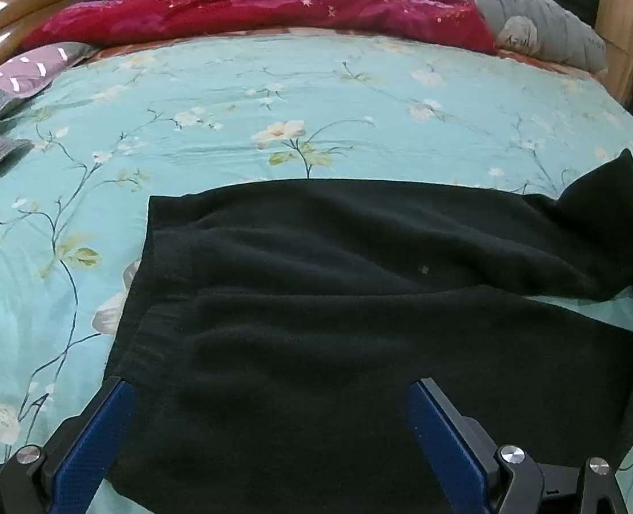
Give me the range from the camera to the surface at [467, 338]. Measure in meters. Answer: 0.209
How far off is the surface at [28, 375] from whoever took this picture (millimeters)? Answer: 184
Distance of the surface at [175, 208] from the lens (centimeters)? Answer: 29.1
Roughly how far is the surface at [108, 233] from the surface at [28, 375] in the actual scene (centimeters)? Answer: 15.2
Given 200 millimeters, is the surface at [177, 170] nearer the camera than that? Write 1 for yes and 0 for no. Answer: 0
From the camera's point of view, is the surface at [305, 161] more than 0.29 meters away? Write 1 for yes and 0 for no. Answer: 1
